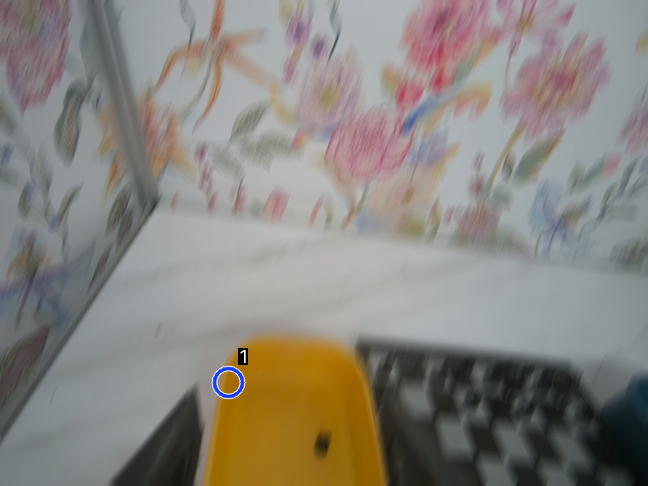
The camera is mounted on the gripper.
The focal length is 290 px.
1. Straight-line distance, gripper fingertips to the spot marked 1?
9.4 inches
